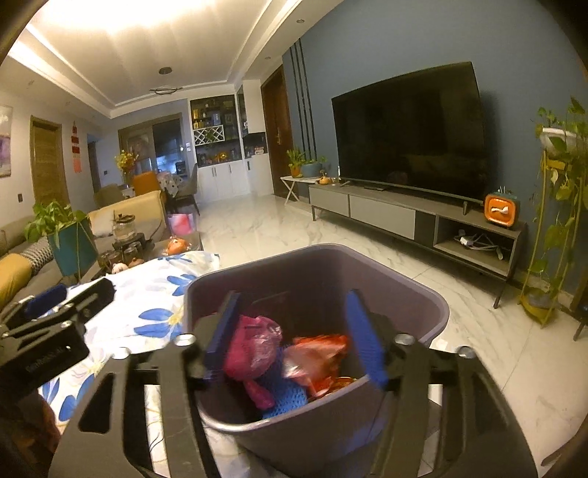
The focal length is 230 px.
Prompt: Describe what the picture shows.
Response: A gripper's jaws reach toward an open bin holding pink, red and blue items, in a bright living room with a wall-mounted screen, a low cabinet, a sofa and plants.

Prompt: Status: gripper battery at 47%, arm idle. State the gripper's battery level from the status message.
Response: 47%

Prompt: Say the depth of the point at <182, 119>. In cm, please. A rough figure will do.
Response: 386

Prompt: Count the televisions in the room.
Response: One television

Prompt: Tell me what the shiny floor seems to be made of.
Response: It seems to be made of polished marble or stone-look tile.

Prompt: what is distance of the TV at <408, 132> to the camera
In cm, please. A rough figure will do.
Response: 126

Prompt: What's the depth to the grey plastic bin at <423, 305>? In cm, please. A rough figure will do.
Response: 19

